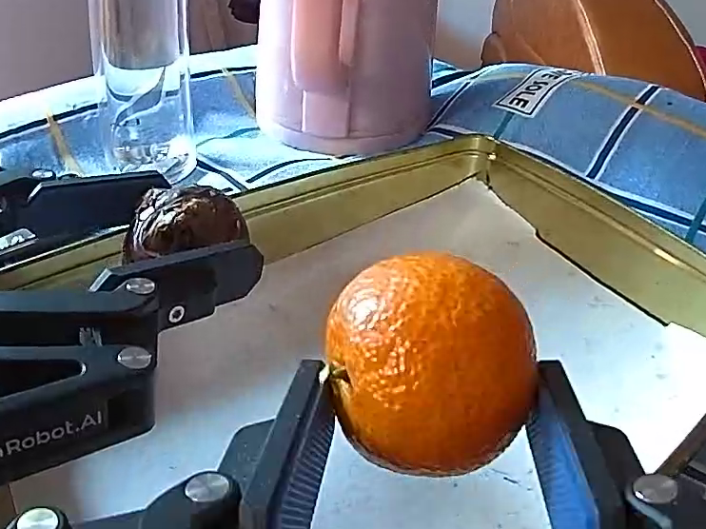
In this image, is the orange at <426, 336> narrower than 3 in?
Yes.
